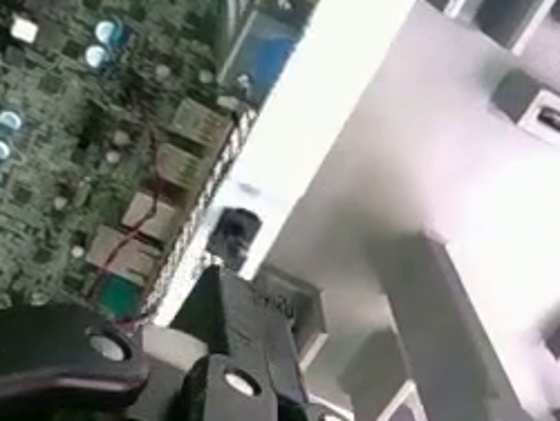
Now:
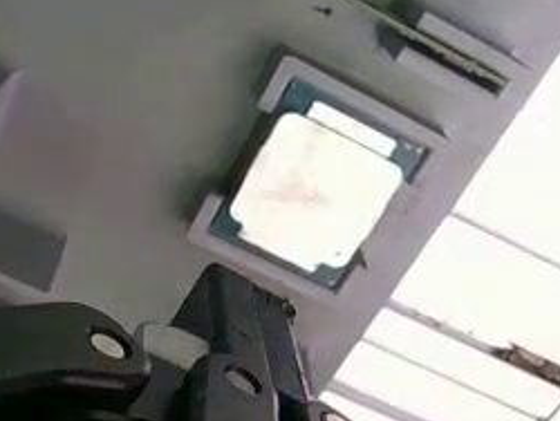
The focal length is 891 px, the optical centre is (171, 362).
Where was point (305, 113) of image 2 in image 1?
out of view
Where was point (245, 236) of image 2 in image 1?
out of view
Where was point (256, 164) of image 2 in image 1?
out of view
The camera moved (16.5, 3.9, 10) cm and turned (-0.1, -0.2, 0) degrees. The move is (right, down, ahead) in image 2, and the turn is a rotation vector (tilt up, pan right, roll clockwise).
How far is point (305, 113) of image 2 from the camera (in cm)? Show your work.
Match in image 1: out of view, so can't triangulate
Depth ≈ 26.2 cm
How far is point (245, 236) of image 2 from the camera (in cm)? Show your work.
Match in image 1: out of view, so can't triangulate
Depth ≈ 28.4 cm
